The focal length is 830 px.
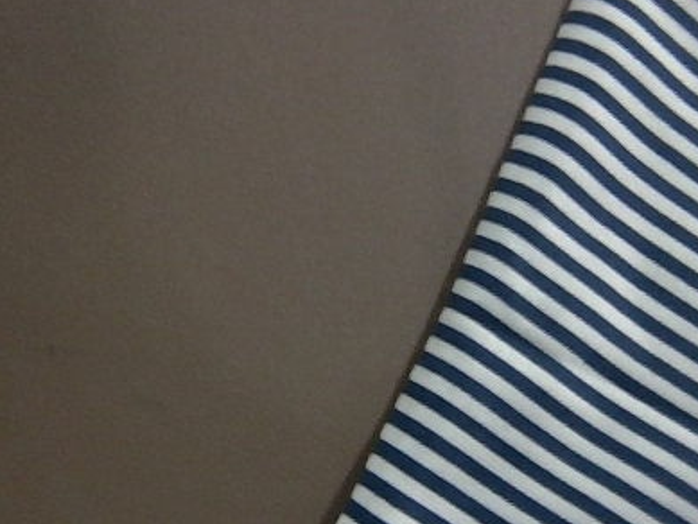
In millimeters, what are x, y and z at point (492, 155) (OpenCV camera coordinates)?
(29, -22, 174)

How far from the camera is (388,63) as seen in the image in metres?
0.173

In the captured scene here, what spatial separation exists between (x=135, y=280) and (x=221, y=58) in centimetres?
4.8

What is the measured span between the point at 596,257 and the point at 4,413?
0.123m

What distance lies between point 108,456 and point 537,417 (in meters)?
0.085

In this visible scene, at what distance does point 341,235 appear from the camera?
0.169 metres

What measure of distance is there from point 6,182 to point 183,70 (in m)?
0.042

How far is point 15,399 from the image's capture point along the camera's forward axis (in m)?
0.158

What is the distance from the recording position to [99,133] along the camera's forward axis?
0.541 feet

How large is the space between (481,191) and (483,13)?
3.7 cm

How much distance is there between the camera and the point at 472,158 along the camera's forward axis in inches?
6.83

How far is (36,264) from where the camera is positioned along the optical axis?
161 millimetres

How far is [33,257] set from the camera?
0.529 ft

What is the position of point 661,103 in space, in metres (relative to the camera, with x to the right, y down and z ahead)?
(0.065, -0.033, 0.180)

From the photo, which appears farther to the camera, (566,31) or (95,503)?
(566,31)

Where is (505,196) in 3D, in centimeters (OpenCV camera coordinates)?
(3.2, -1.3, 17.3)

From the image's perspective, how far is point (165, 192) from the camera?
16.5 cm

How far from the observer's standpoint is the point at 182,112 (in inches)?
6.58

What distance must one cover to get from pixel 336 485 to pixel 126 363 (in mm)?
48
